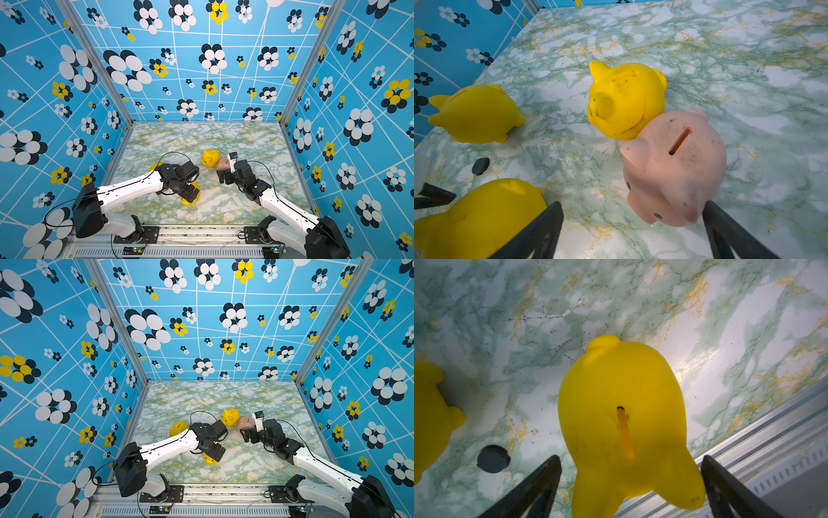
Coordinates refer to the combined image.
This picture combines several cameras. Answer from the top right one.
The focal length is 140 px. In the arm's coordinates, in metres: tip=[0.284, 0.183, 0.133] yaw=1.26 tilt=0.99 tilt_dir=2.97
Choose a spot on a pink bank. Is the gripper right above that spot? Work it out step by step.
Pink bank: at (674, 165)
Where the gripper would land: (641, 210)
Error right in the picture: about 0.033 m
Error up in the picture: about 0.031 m
Picture right, in the arm's axes = (cos(yaw), sin(yaw)) = (cos(1.26), sin(1.26)) = (0.306, 0.952)
Picture up, in the arm's axes = (-sin(yaw), cos(yaw)) = (-0.952, 0.306)
Move = error right * picture right + error up * picture up = 0.033 * (0.306, 0.952) + 0.031 * (-0.952, 0.306) = (-0.019, 0.041) m
Goal = tip + move = (0.284, 0.183) + (-0.019, 0.041) = (0.265, 0.224) m
Distance to move = sqrt((-0.019)^2 + 0.041^2) = 0.045 m
Lined up (within 0.02 m)? 0.045 >= 0.02, so no
